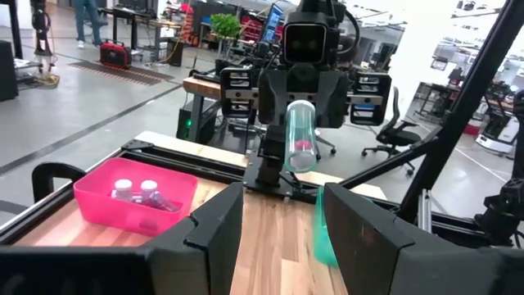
Q: what's the x/y/z offset of the bottle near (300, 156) from the fingertips in meters? camera axes: x forward, y left, z up
A: (0.076, -0.016, 0.014)
